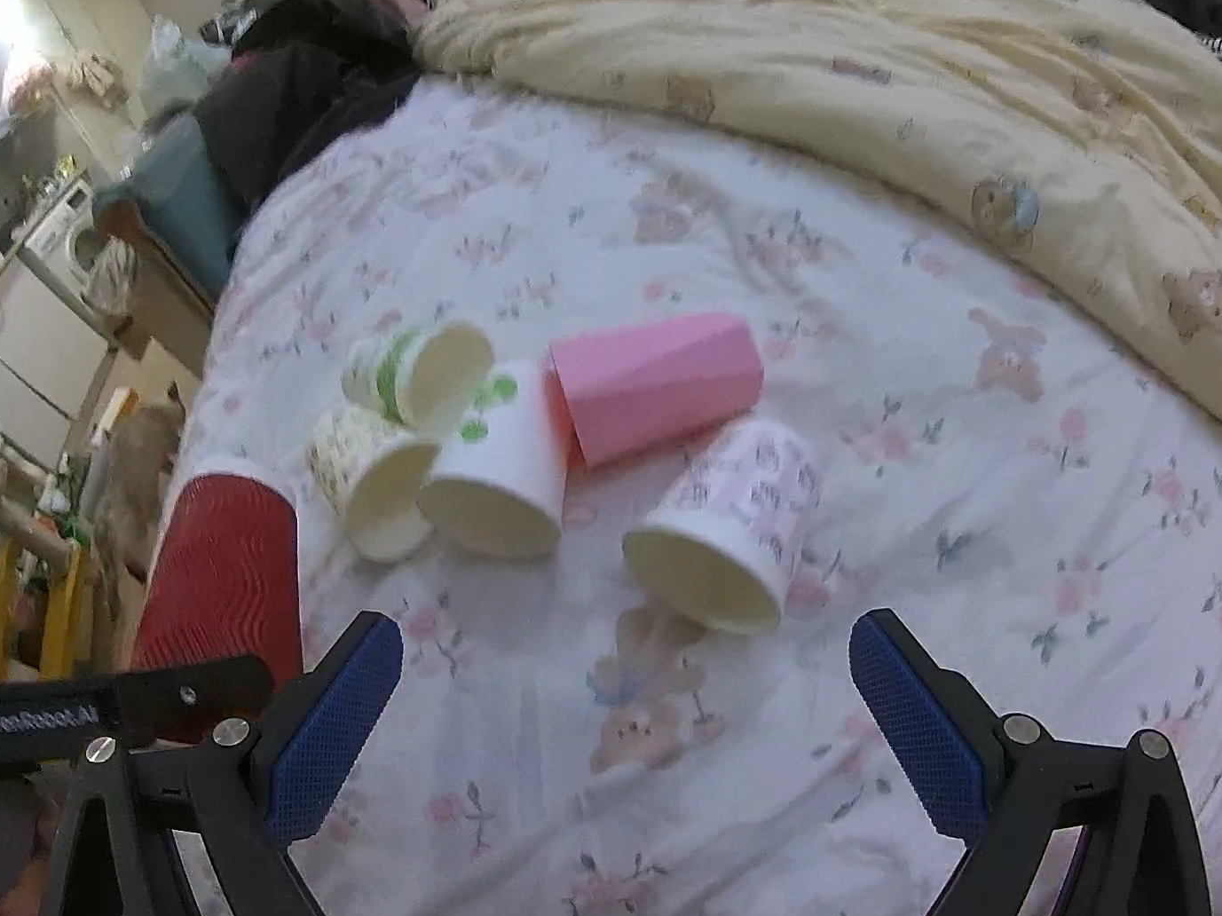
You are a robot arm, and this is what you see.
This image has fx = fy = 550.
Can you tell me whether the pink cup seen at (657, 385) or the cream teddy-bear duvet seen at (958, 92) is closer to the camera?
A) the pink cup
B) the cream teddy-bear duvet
A

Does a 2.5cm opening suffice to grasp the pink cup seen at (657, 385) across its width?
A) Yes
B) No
B

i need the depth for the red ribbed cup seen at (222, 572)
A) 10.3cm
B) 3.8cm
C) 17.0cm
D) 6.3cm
C

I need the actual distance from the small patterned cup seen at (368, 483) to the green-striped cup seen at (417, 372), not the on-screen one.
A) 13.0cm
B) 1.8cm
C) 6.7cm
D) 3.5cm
C

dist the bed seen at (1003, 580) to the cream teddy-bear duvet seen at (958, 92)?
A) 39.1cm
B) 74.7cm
A

